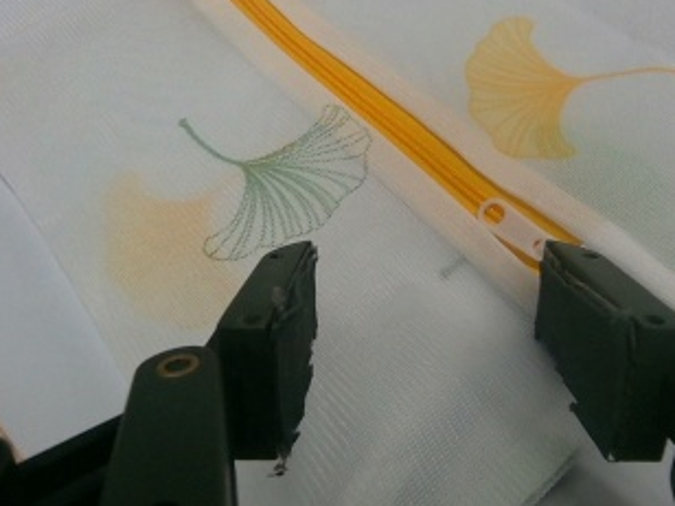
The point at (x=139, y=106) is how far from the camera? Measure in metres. 0.162 m or so.
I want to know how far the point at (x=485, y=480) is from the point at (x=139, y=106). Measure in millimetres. ~149 mm
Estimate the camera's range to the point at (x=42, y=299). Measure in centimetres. I'd say 13.9 cm.
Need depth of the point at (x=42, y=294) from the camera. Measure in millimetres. Somewhere near 140 mm.
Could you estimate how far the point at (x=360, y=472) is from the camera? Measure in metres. It's 0.089 m away.
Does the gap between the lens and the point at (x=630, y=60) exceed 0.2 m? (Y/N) N
